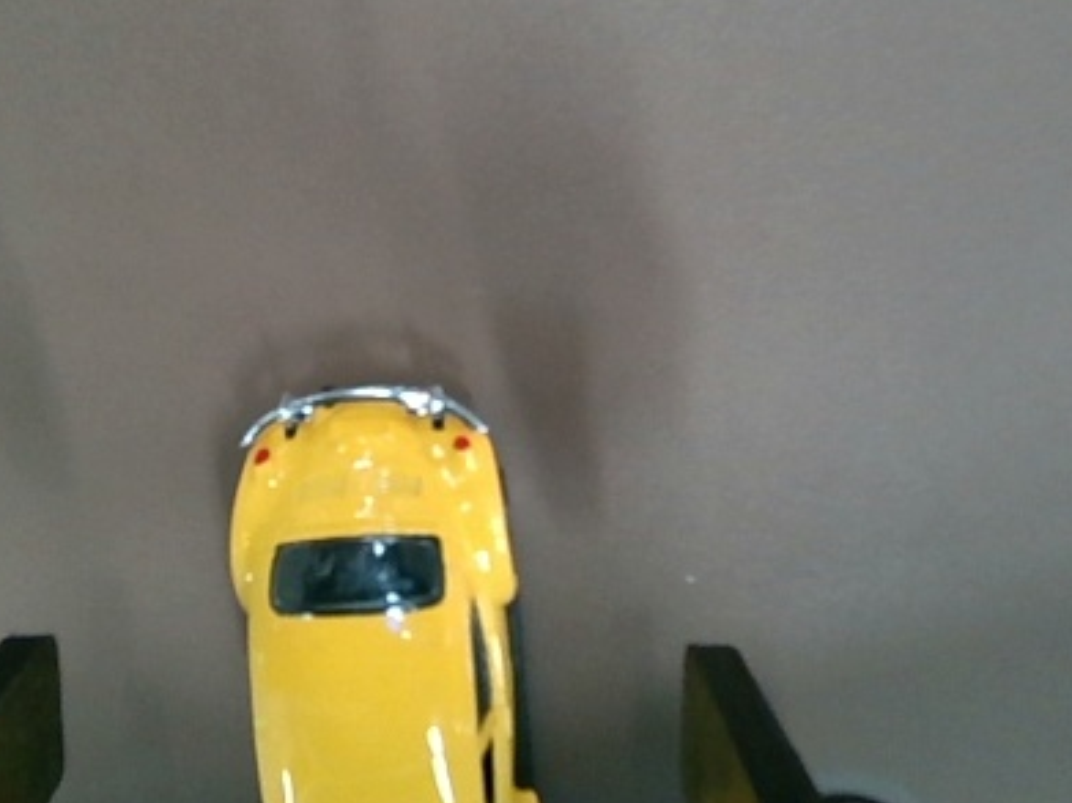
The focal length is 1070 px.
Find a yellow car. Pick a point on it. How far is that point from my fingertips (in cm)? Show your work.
Where the fingertips would meet: at (381, 667), depth ≈ 16.4 cm
Yellow car: at (374, 576), depth ≈ 15.4 cm
Ahead = object depth − fingertip depth = 15.4 − 16.4 = -1.0 cm
Right of the fingertips ≈ 0.0 cm
Down from the fingertips ≈ -1.7 cm
Distance = √(ahead² + right² + down²) = √((-1.0)² + 0.0² + (-1.7)²) = 2.0 cm
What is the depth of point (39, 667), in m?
0.14
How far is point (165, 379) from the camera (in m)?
0.19
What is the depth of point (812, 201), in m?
0.17
